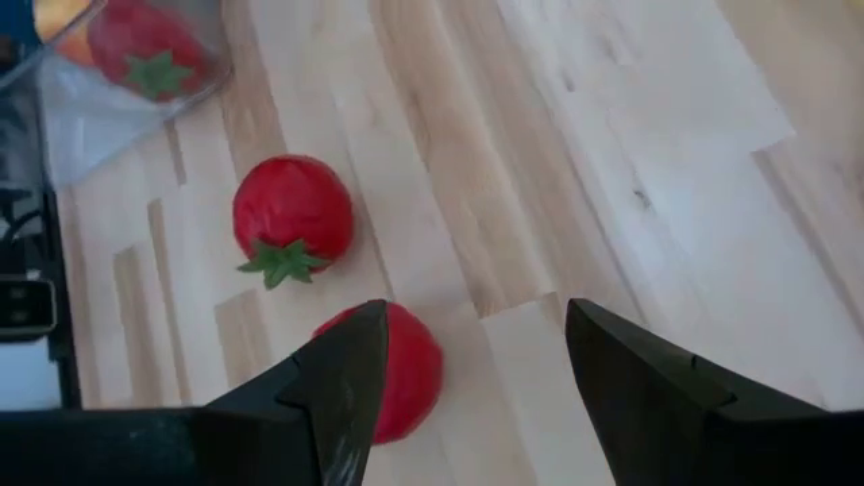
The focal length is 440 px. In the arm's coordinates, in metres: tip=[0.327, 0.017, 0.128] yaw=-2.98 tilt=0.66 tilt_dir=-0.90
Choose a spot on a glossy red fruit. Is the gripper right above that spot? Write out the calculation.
Glossy red fruit: at (415, 358)
Spot straight below the gripper: (548, 330)
Gap right in the picture ≈ -0.055 m
Gap up in the picture ≈ -0.014 m
Picture right, in the arm's axes = (cos(yaw), sin(yaw)) = (cos(-2.98), sin(-2.98)) = (-0.987, -0.161)
Picture up, in the arm's axes = (-sin(yaw), cos(yaw)) = (0.161, -0.987)
Move = gap right × picture right + gap up × picture up = -0.055 × (-0.987, -0.161) + (-0.014) × (0.161, -0.987) = (0.052, 0.023) m
New position = tip + move = (0.327, 0.017) + (0.052, 0.023) = (0.379, 0.040) m
Distance to move = √(0.052² + 0.023²) = 0.057 m
Lined up (within 0.02 m)? 0.057 ≥ 0.02, so no
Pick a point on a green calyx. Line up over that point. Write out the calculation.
Green calyx: at (157, 76)
Spot straight below the gripper: (548, 330)
Gap right in the picture ≈ -0.248 m
Gap up in the picture ≈ 0.170 m
Picture right, in the arm's axes = (cos(yaw), sin(yaw)) = (cos(-2.98), sin(-2.98)) = (-0.987, -0.161)
Picture up, in the arm's axes = (-sin(yaw), cos(yaw)) = (0.161, -0.987)
Move = gap right × picture right + gap up × picture up = -0.248 × (-0.987, -0.161) + 0.170 × (0.161, -0.987) = (0.272, -0.128) m
New position = tip + move = (0.327, 0.017) + (0.272, -0.128) = (0.599, -0.111) m
Distance to move = √(0.272² + (-0.128)²) = 0.301 m
Lined up before the move (within 0.02 m)? 0.301 ≥ 0.02, so no
